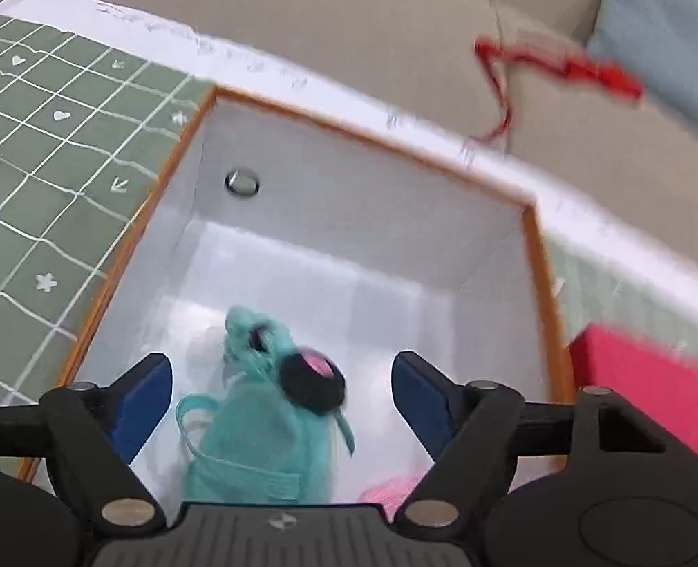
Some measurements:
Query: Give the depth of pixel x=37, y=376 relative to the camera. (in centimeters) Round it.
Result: 25cm
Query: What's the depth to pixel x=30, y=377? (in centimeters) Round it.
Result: 25cm
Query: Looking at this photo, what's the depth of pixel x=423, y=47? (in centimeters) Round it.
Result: 66cm
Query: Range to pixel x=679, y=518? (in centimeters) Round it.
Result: 5cm
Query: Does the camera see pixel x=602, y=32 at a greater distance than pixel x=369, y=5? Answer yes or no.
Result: yes
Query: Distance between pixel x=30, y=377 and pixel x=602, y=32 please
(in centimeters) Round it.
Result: 112cm
